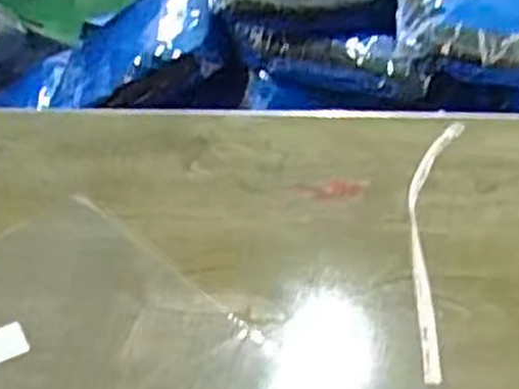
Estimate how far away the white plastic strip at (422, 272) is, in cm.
61.7
